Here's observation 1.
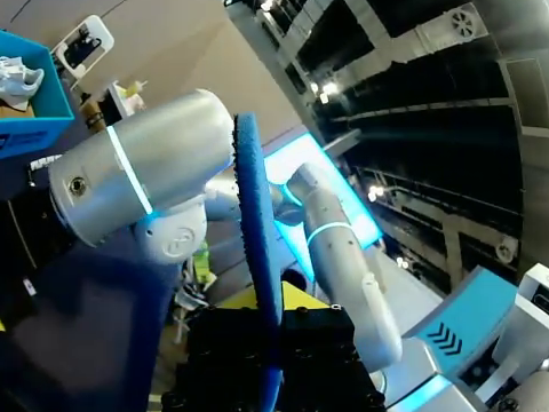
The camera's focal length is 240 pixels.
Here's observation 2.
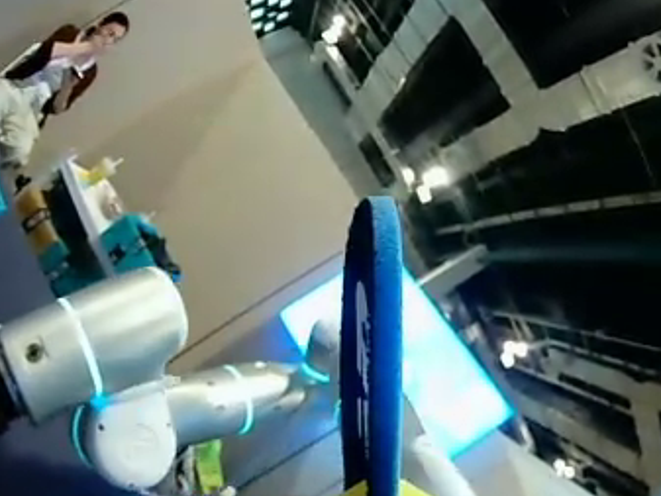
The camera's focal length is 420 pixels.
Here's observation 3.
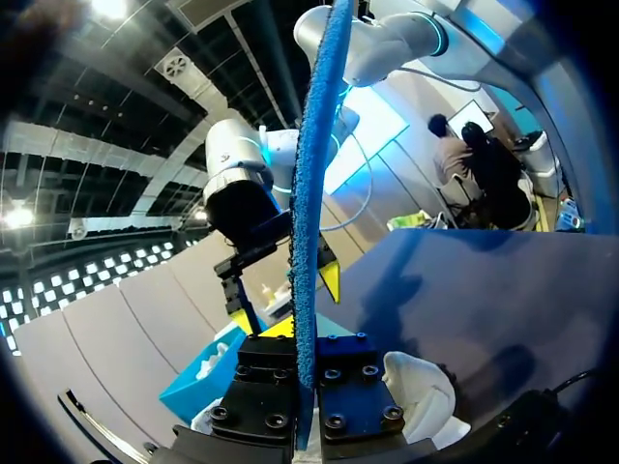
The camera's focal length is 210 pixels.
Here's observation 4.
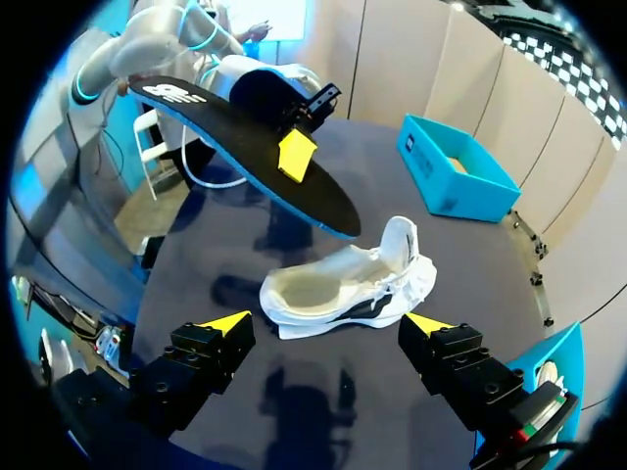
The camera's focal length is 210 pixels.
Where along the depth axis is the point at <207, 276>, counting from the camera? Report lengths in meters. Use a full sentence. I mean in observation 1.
The point at <207, 276> has a depth from the camera of 1.71 metres.
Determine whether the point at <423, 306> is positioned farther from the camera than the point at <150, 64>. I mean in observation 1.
yes
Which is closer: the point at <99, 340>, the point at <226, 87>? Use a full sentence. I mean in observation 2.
Of the point at <99, 340> and the point at <226, 87>, the one in front from the camera's view is the point at <99, 340>.
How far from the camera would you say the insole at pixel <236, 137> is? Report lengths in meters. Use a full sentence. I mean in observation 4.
The insole at pixel <236, 137> sits 0.12 metres from the camera.
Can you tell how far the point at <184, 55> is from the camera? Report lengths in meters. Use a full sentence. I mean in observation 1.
Looking through the camera, the point at <184, 55> is about 2.02 metres away.
